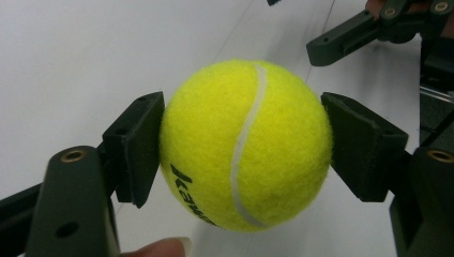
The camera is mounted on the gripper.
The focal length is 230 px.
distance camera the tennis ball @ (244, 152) The depth is 7.2 cm.
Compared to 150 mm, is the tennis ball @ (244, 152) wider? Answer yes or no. No
